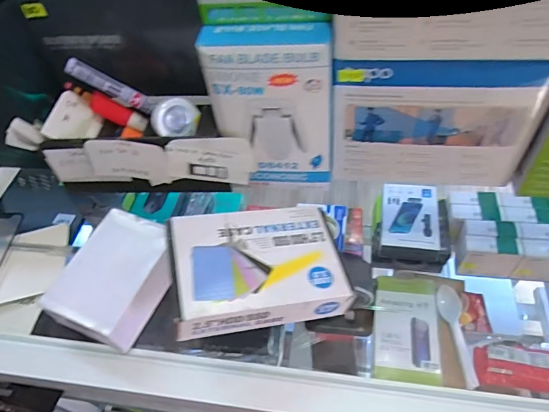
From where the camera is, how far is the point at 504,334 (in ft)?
2.411

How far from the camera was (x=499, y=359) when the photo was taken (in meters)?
0.563

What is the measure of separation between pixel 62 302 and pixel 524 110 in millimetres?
444

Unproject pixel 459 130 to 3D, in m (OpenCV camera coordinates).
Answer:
(0.172, -0.071, 0.388)

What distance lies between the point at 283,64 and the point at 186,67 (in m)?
0.250

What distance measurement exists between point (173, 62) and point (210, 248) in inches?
11.65

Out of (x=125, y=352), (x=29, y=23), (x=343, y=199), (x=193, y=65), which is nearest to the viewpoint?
(x=125, y=352)

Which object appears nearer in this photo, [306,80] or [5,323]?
[306,80]

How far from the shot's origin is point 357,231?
71.1 centimetres

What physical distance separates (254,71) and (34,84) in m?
0.266

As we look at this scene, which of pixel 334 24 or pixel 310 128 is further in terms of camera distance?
pixel 310 128

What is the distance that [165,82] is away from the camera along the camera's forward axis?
0.547 m

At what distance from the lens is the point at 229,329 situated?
341 millimetres

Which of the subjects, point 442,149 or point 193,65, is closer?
point 442,149

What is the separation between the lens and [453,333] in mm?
592

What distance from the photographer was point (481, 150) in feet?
1.327

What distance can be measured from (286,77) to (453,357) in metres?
0.456

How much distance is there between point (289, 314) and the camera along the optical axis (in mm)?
352

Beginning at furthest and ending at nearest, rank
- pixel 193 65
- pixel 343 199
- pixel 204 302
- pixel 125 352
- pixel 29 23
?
pixel 343 199
pixel 193 65
pixel 29 23
pixel 125 352
pixel 204 302

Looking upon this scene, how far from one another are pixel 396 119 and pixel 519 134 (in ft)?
0.369

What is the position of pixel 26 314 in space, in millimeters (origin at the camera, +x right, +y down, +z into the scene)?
(-250, 110, 420)

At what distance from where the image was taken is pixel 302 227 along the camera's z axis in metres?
0.392

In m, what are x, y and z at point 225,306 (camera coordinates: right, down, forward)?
(-0.038, 0.079, 0.328)
